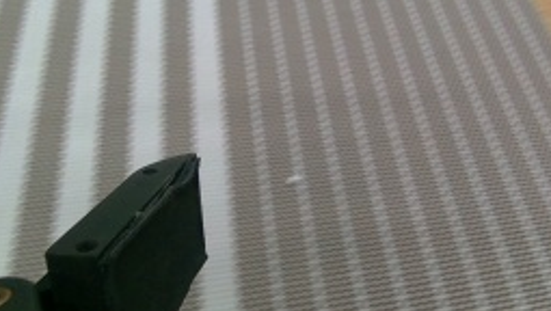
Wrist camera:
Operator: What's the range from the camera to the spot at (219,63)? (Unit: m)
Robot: 0.197 m
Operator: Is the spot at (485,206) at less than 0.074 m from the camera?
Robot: no
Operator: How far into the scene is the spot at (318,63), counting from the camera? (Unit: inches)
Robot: 7.7 in
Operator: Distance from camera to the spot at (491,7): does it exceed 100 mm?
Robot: yes
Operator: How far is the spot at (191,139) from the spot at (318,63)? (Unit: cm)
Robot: 6.1 cm
